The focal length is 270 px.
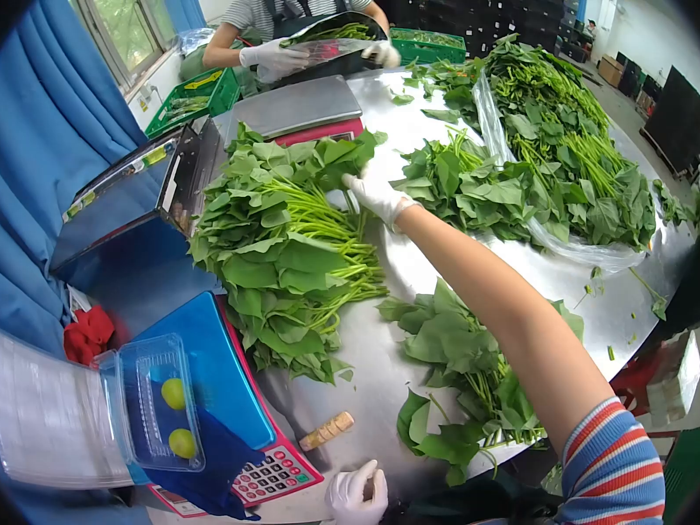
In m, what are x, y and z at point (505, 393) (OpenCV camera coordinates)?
(0.208, 0.174, 0.284)

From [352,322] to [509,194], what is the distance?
1.121ft

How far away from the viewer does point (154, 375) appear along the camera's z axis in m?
0.278

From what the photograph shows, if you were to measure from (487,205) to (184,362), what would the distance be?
52.0 centimetres

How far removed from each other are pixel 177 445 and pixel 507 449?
44.8 cm

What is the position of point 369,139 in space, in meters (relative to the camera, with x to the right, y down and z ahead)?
(0.032, -0.206, 0.417)

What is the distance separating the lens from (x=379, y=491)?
0.258 m

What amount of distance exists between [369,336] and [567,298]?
1.240 ft

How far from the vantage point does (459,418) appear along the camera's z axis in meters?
0.322

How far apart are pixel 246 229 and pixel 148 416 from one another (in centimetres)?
30.9

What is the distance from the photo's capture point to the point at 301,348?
1.125ft

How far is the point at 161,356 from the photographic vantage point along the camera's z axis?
0.946 feet

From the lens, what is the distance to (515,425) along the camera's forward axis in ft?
0.846

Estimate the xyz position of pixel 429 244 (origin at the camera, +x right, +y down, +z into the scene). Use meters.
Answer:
(0.094, -0.022, 0.311)

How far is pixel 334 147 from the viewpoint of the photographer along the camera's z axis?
0.386 metres

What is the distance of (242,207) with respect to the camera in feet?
1.044

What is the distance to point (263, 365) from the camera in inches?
14.37
